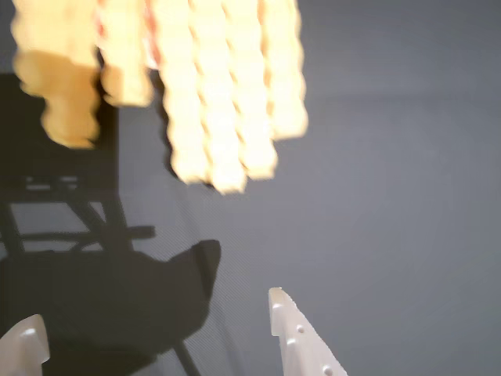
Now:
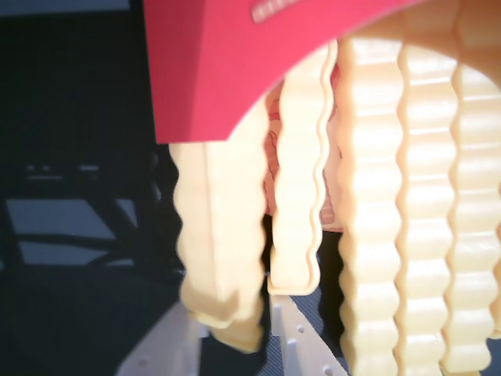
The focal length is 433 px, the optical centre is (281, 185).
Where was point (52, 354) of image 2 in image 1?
out of view
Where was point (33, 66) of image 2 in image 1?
out of view
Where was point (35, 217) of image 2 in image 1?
out of view
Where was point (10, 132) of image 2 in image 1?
out of view
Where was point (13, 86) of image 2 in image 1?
out of view
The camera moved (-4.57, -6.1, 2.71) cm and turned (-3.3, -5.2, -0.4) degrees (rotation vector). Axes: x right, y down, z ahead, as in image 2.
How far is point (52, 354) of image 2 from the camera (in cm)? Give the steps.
Match in image 1: out of view, so can't triangulate
Depth ≈ 13.6 cm
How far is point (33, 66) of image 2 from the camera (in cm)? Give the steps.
Match in image 1: out of view, so can't triangulate
Depth ≈ 11.9 cm
